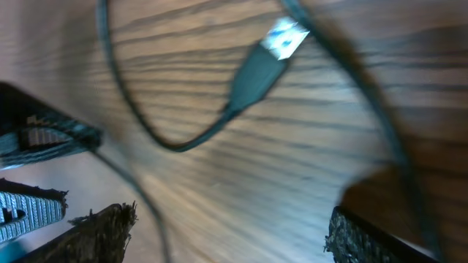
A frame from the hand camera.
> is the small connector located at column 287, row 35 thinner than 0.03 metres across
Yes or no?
Yes
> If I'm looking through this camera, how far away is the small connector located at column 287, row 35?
About 3.7 inches
